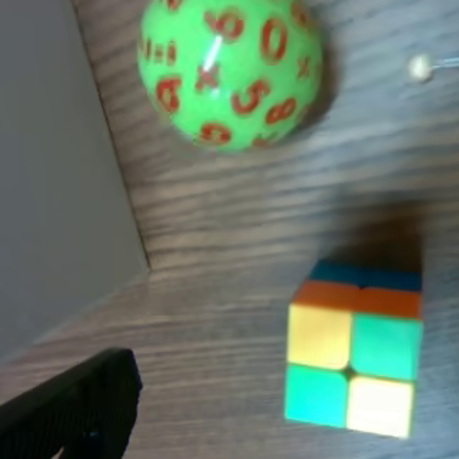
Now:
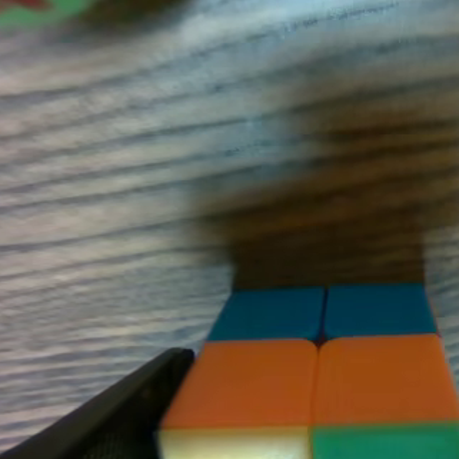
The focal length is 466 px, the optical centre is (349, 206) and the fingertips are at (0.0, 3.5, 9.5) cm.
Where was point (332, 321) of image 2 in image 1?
[368, 280]
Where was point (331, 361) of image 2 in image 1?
[365, 293]
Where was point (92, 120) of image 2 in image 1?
[262, 183]
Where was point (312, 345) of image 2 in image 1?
[358, 287]
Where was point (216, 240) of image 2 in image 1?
[317, 248]
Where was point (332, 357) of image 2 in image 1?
[366, 292]
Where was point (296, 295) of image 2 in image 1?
[353, 269]
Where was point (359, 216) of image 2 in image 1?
[395, 238]
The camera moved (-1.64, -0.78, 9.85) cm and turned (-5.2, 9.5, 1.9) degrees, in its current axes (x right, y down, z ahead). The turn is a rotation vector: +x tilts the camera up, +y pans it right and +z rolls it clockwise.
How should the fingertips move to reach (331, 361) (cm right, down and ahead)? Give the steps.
Match in image 1: (365, 293)
Lens distortion: small
With the camera's turn undone = (365, 293) rotated by (5.2, -9.5, -1.9) degrees = (290, 251)
Disparity in y = 251 − 361 = -110 px
Pixels from centre = 251 − 206 = 45 px
Depth = (focal length × move down − pixels from centre × move ahead) ÷ disparity = (466 × (-0.78) − 45 × 9.85) ÷ (-110) = (-363.48 − 443.25) ÷ (-110) = -806.73 ÷ (-110) = 7.3 cm
Right of the camera = (x − centre x) × depth ÷ focal length = (331 − 349) × 7.3 ÷ 466 = -0.3 cm
Down from the camera = (y − centre y) × depth ÷ focal length = (361 − 206) × 7.3 ÷ 466 = 2.4 cm
Offset = (right, down, depth) − fingertips = (-0.3, 2.4, 7.3) − (0.0, 3.5, 9.5) = (-0.3, -1.1, -2.2) cm
Would closing now pinch that exact spot? no
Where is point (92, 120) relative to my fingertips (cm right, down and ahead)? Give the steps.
Match in image 1: (262, 183)
Lens distortion: small
With the camera's turn undone = (262, 183) rotated by (5.2, -9.5, -1.9) degrees = (176, 143)
Disparity in x = 176 − 92 = 84 px
Pixels from centre = 176 − 349 = -173 px
Depth = (focal length × move right − pixels from centre × move ahead) ÷ disparity = (466 × (-1.64) − (-173) × 9.85) ÷ 84 = (-764.24 − (-1704.05)) ÷ 84 = 939.81 ÷ 84 = 11.2 cm
Right of the camera = (x − centre x) × depth ÷ focal length = (92 − 349) × 11.2 ÷ 466 = -6.2 cm
Down from the camera = (y − centre y) × depth ÷ focal length = (120 − 206) × 11.2 ÷ 466 = -2.1 cm
Offset = (right, down, depth) − fingertips = (-6.2, -2.1, 11.2) − (0.0, 3.5, 9.5) = (-6.2, -5.6, 1.7) cm
Would closing now pinch that exact spot? no
